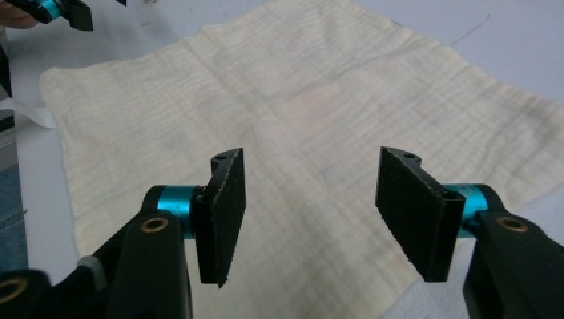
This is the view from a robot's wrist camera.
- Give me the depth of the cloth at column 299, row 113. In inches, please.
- Estimated at 8 inches.
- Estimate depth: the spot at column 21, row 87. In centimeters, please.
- 28 centimeters from the camera.
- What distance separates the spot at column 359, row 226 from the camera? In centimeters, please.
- I'd estimate 16 centimeters.
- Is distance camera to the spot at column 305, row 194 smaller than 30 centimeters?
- Yes.
